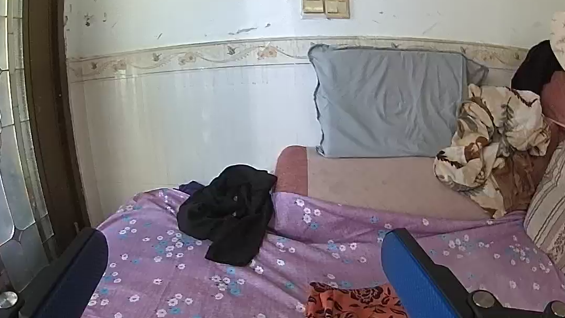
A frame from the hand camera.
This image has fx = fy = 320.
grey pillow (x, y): 391,102
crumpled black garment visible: Yes
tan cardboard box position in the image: Not in view
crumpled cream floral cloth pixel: 492,144
